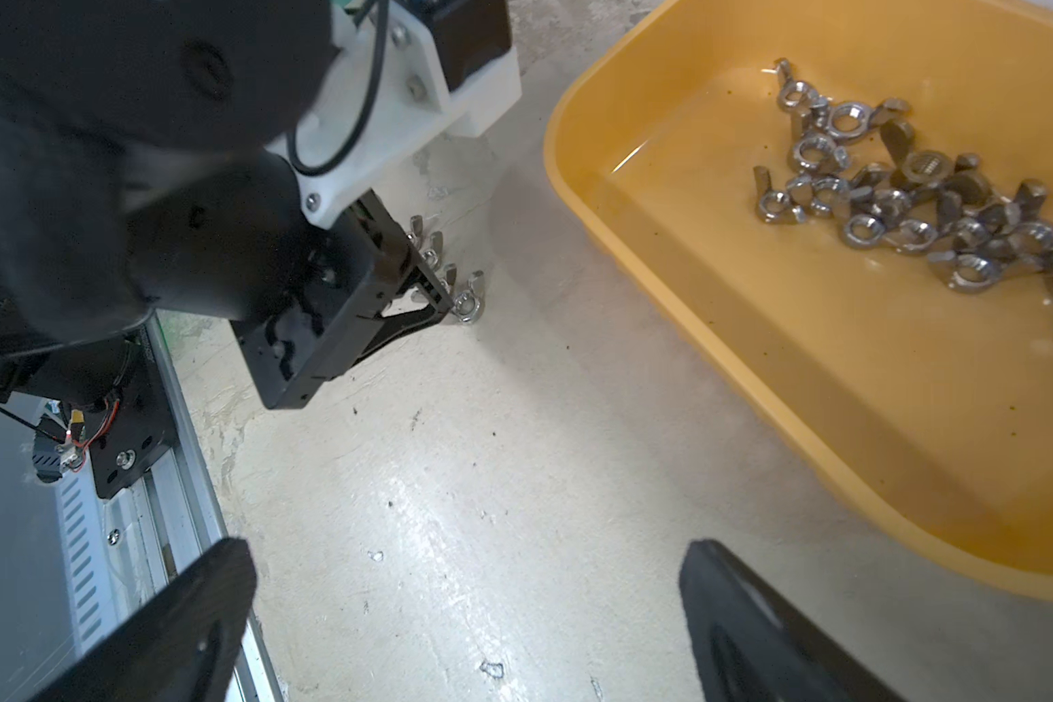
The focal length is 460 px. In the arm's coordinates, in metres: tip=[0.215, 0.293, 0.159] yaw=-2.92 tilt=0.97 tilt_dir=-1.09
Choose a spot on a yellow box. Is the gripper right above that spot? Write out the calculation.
Yellow box: pixel (920, 387)
Spot straight below the gripper: (576, 562)
Gap right in the image ~ 0.152 m
Gap up in the image ~ 0.063 m
Image right, in the arm's axes = (cos(yaw), sin(yaw)) = (cos(-2.92), sin(-2.92)) = (-0.976, -0.220)
Image up, in the arm's axes = (-sin(yaw), cos(yaw)) = (0.220, -0.976)
Move = gap right * image right + gap up * image up = 0.152 * (-0.976, -0.220) + 0.063 * (0.220, -0.976) = (-0.134, -0.095) m
New position = tip + move = (0.215, 0.293) + (-0.134, -0.095) = (0.081, 0.198) m
Distance to move = sqrt((-0.134)**2 + (-0.095)**2) = 0.164 m
Lined up (within 0.02 m)? 0.164 >= 0.02, so no
